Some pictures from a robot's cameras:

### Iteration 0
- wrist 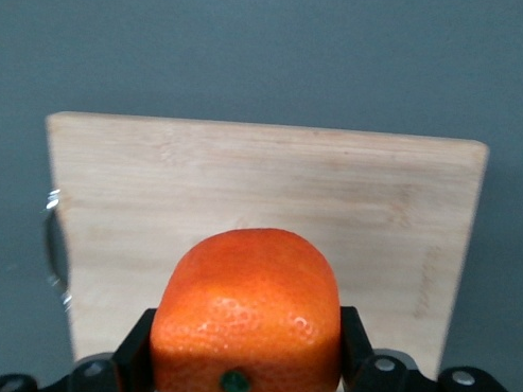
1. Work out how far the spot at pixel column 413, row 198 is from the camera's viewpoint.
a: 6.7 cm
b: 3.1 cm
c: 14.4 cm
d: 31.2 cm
d
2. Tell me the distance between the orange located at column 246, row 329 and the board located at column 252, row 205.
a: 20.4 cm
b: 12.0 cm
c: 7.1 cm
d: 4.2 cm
a
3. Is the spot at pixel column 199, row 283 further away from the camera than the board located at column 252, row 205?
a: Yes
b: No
b

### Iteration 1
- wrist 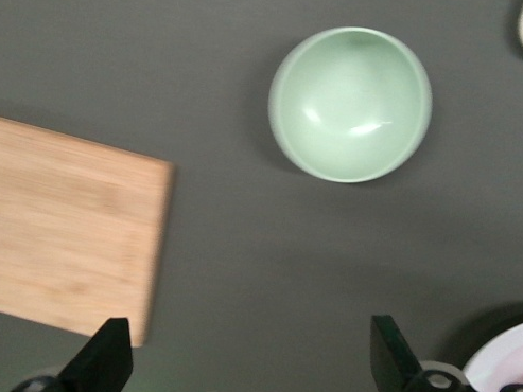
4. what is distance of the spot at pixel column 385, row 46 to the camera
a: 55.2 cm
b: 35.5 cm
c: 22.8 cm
b
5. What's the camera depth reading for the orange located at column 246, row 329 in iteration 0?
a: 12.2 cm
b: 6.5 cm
a

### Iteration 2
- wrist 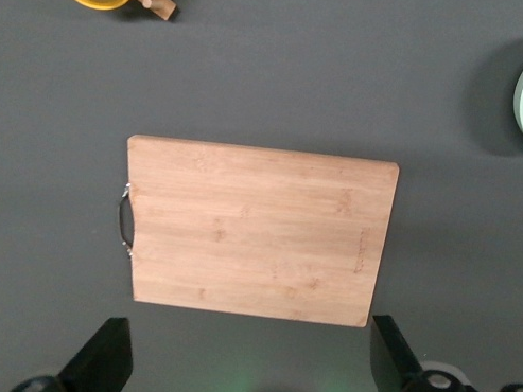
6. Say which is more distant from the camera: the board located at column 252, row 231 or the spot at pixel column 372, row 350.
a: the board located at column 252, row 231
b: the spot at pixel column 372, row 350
a
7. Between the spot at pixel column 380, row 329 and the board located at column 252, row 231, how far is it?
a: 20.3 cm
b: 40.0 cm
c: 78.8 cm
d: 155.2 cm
b
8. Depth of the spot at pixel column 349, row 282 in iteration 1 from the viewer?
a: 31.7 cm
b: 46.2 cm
b
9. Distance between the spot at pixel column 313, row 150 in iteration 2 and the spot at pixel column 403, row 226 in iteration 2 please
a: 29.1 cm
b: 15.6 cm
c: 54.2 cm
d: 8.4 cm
b
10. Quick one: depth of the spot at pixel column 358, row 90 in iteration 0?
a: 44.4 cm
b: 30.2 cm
b
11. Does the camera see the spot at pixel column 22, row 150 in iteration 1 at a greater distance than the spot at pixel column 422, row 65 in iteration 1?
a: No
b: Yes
b
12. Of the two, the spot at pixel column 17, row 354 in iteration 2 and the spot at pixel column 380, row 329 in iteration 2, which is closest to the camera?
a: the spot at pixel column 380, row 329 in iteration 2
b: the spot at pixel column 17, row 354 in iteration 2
a
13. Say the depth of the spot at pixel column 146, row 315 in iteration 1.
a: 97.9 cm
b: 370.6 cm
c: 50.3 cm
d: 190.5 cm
c
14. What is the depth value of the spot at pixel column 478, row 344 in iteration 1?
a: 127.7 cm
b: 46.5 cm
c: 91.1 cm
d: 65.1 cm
b
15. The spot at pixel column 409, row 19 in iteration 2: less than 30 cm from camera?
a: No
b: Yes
a
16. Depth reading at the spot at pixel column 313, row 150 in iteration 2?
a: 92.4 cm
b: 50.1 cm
b
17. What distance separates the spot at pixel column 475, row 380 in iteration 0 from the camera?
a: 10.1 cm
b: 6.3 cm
a
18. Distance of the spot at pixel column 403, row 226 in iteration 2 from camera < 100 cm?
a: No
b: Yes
b
